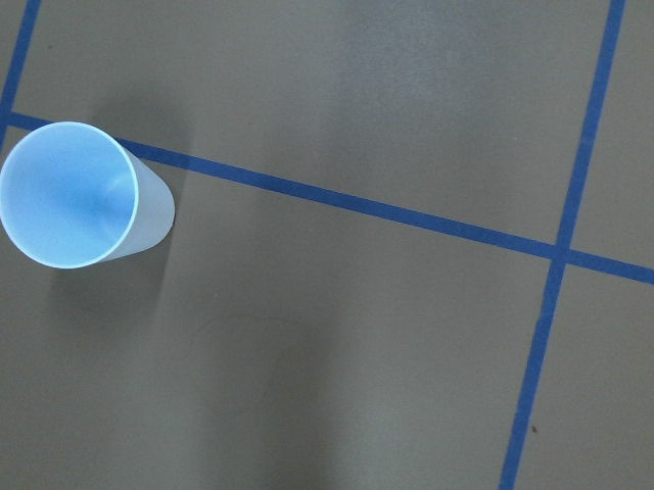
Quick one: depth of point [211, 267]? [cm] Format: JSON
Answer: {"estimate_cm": 32.8}
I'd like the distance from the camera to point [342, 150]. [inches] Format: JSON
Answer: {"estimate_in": 12.8}
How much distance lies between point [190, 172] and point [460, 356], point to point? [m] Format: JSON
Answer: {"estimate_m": 0.226}
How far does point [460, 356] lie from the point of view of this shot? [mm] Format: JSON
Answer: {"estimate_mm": 321}
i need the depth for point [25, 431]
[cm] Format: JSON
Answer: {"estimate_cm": 33.0}
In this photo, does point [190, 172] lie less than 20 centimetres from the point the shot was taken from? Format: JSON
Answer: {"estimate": false}
